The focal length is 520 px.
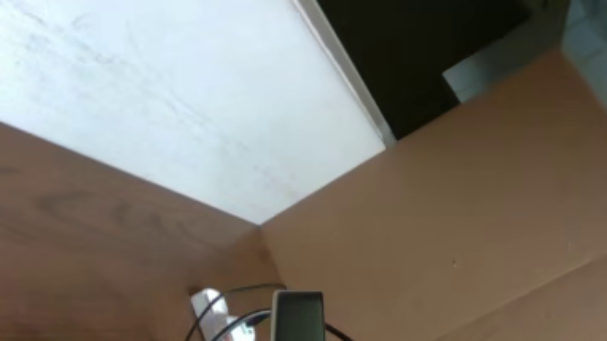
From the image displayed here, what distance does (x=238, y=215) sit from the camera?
1169mm

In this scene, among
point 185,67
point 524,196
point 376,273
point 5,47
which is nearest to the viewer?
point 5,47

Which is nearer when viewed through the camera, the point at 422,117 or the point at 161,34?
the point at 161,34

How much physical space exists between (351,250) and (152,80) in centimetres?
64.7

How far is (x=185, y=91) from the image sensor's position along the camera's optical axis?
72.0cm

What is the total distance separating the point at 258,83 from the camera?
781 millimetres

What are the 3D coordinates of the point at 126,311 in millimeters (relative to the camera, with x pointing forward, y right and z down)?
(630, -219, 175)

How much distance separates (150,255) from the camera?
75.2cm

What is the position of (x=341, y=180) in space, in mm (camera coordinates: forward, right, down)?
(1220, 89, 26)

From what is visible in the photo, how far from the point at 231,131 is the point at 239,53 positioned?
0.598 ft

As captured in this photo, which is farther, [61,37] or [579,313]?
[579,313]

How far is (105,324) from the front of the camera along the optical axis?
1.907ft

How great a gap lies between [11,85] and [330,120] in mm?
552

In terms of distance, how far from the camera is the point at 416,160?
45.70 inches

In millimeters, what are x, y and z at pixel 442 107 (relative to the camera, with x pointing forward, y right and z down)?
(1168, 310, -140)

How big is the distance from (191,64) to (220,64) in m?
0.043

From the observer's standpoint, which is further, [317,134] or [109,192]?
[317,134]

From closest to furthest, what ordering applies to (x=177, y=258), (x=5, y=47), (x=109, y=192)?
(x=5, y=47)
(x=109, y=192)
(x=177, y=258)

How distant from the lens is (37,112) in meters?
0.626

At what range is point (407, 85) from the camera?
105.2cm

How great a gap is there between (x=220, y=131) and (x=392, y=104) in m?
0.404

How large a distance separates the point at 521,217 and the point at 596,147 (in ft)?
0.651

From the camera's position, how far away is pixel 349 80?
90.0 cm
